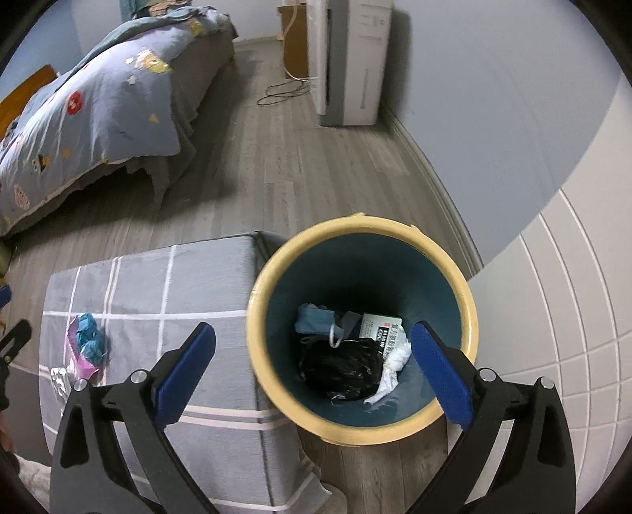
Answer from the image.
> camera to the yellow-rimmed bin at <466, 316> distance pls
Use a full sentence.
The yellow-rimmed bin at <466, 316> has a depth from the camera of 9.4in.
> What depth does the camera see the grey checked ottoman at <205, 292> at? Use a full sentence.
The grey checked ottoman at <205, 292> lies at roughly 11.3in from the camera.
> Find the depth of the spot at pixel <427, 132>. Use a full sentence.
In camera coordinates, the spot at pixel <427, 132> has a depth of 23.7in.
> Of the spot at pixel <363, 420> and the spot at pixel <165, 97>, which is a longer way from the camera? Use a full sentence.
For the spot at pixel <363, 420> versus the spot at pixel <165, 97>, the deeper object is the spot at pixel <165, 97>.
